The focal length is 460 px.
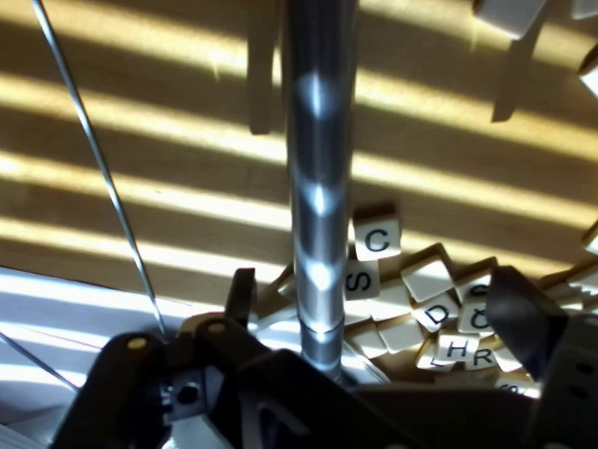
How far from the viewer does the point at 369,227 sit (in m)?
0.182

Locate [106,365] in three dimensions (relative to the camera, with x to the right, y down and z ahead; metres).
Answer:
(-0.042, 0.031, 0.099)

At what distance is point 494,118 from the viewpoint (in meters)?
0.166

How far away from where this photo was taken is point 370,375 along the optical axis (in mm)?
227

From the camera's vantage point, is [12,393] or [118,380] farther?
[12,393]

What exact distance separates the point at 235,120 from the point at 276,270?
0.068m

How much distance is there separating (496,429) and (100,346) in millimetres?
186

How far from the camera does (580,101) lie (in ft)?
0.538

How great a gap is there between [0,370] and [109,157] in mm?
135

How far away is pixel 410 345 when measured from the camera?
21.9 cm

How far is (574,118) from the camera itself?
0.167 metres

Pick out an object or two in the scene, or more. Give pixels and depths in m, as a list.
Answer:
- letter tiles (436,311): 0.209 m
- metal tube (321,181): 0.134 m

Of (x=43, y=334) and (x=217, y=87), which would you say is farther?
(x=43, y=334)

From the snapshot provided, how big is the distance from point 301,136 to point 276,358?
0.202 feet

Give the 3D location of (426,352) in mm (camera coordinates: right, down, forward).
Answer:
(62, 62, 222)

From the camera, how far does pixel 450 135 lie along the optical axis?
168mm

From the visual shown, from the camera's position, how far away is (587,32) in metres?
0.152

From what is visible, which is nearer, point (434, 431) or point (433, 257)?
point (434, 431)
